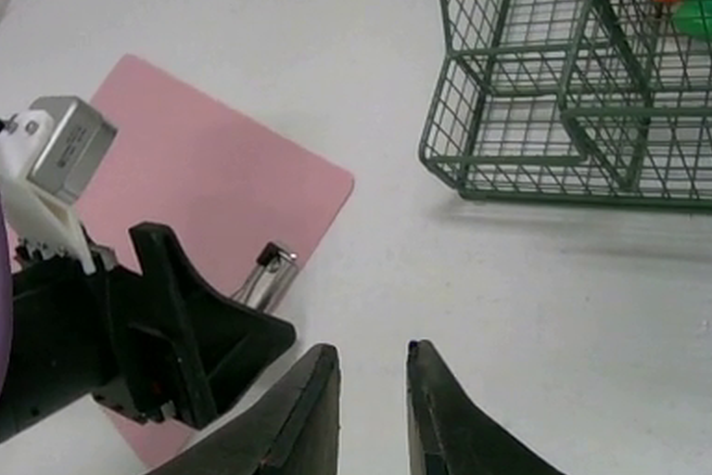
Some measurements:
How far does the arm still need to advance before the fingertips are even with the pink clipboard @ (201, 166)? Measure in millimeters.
309 mm
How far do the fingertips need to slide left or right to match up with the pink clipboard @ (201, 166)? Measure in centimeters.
13 cm to the left
